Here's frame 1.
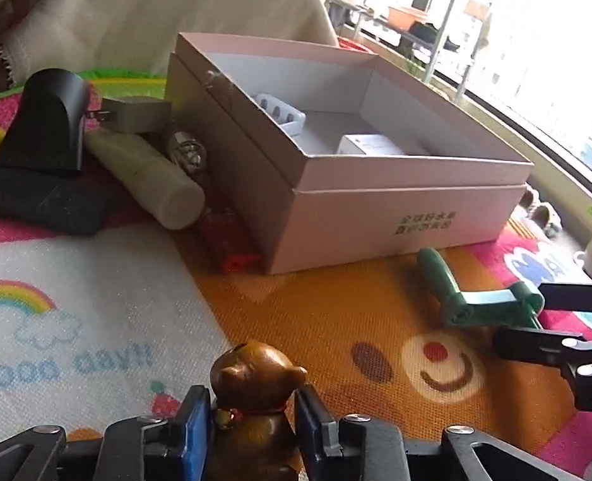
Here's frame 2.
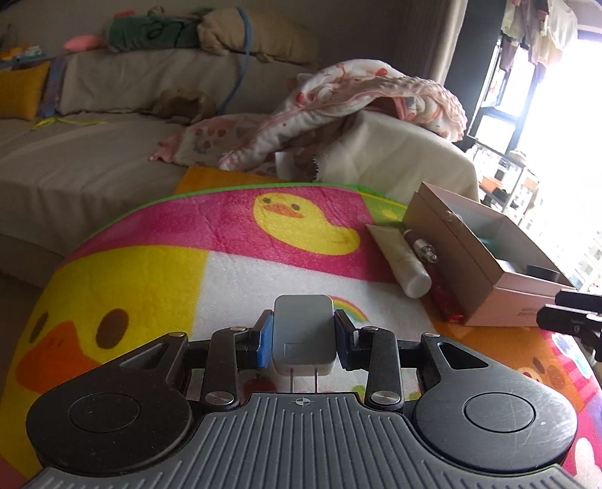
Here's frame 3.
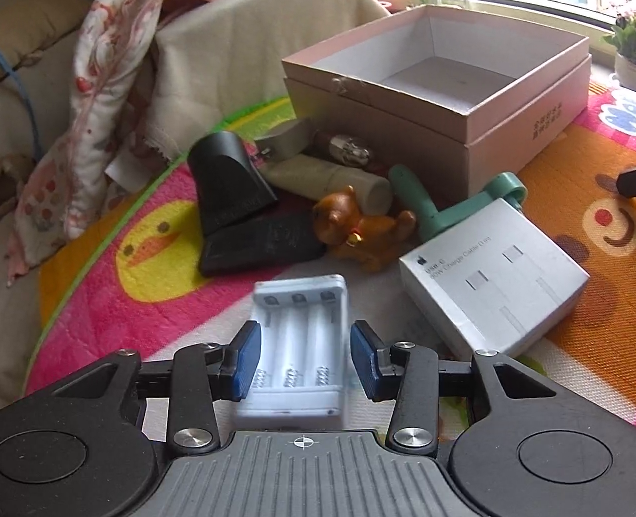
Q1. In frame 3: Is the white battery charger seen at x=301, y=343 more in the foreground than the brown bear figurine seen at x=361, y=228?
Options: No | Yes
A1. Yes

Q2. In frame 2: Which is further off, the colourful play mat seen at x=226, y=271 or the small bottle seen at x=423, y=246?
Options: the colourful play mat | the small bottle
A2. the small bottle

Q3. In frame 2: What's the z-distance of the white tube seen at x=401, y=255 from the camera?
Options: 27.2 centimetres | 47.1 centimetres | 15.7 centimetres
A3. 27.2 centimetres

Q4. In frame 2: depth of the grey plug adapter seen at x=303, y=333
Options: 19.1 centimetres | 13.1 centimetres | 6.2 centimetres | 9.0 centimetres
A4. 13.1 centimetres

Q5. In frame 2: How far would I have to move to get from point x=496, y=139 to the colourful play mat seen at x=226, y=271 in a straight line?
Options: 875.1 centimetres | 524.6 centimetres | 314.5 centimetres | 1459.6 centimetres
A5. 314.5 centimetres

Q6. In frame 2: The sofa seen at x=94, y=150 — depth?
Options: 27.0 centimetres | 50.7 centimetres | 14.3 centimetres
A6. 50.7 centimetres

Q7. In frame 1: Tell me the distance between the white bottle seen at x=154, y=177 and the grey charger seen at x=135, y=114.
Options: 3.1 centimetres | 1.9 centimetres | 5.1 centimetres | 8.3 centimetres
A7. 8.3 centimetres

